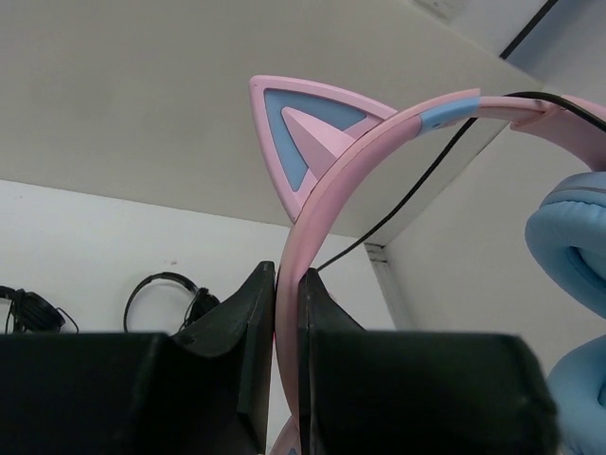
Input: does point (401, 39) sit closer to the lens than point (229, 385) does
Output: no
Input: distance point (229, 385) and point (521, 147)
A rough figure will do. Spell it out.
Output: eighty-eight centimetres
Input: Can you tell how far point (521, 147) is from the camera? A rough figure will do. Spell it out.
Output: seventy-eight centimetres
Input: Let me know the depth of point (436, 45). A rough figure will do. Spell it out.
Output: sixty-one centimetres
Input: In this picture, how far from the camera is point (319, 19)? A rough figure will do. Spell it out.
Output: fifty-four centimetres
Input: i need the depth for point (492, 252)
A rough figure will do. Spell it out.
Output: eighty-one centimetres
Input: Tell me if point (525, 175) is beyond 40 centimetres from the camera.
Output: yes
